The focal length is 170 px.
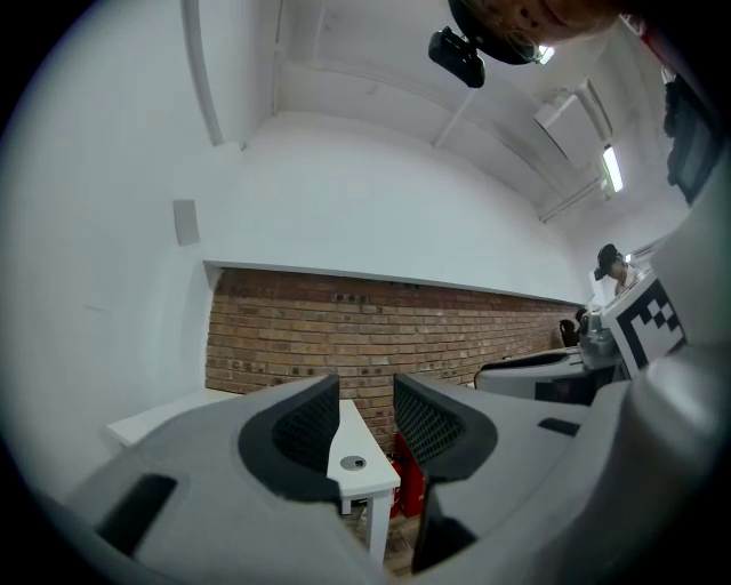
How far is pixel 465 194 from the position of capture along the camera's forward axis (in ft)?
4.586

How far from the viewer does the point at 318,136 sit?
45.09 inches

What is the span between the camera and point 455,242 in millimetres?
1141

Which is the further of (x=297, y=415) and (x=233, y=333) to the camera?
(x=233, y=333)

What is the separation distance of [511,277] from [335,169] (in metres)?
1.671

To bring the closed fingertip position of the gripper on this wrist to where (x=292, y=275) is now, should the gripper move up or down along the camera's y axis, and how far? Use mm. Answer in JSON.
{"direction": "up", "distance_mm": 140}

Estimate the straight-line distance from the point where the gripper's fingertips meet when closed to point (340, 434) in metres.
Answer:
0.588

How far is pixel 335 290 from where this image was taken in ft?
3.223

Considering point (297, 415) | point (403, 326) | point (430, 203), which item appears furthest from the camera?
point (430, 203)

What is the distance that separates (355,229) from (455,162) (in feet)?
5.550

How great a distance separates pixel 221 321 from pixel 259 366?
32.5 cm

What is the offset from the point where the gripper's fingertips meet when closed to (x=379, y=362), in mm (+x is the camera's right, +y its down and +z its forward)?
(77, 352, 816)

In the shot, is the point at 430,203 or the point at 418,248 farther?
the point at 430,203

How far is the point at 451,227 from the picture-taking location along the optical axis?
1.178m

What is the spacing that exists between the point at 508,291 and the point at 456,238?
2.180ft

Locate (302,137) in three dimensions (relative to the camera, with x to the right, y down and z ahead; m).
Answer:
(-0.518, -1.273, 1.100)

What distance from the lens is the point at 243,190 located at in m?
0.841

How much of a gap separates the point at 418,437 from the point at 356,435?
1.914 feet

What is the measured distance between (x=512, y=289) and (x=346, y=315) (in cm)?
138.5

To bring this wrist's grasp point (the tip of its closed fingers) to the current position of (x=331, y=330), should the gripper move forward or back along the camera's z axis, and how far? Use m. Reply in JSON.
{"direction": "forward", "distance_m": 0.803}

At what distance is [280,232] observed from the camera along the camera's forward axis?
2.735 feet

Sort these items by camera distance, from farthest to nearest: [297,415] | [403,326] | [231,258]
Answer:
[403,326], [231,258], [297,415]

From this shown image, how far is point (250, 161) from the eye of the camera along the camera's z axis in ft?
2.992

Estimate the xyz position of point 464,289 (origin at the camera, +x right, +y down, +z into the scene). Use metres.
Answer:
(0.775, -0.010, 1.232)

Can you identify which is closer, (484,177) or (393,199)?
(393,199)

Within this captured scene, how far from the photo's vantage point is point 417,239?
3.445 ft

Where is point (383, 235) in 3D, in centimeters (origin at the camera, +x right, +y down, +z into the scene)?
(10.9, -32.6, 98.8)
